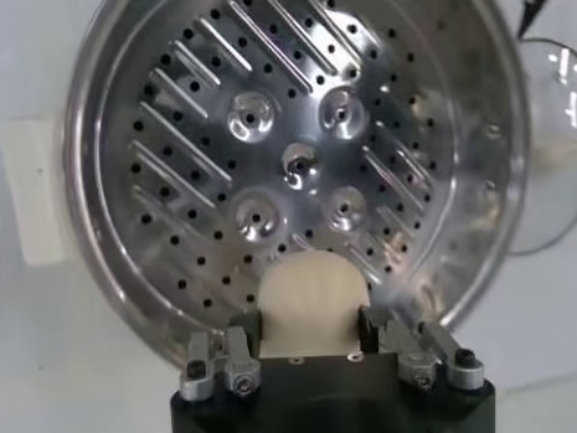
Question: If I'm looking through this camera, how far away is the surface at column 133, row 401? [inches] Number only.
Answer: 18.2

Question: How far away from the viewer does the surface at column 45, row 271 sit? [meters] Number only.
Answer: 0.412

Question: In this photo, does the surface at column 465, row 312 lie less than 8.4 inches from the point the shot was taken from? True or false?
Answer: false

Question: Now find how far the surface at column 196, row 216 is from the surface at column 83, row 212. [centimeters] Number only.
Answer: 9.2

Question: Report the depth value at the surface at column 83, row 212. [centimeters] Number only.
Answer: 21.5

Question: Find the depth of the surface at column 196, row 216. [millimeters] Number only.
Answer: 298

